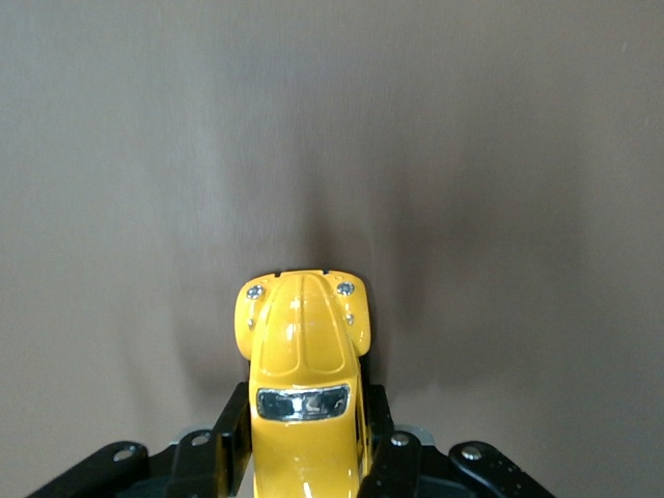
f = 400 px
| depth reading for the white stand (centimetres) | not found |
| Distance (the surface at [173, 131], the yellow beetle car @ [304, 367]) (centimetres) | 9 |
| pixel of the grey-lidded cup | not in frame |
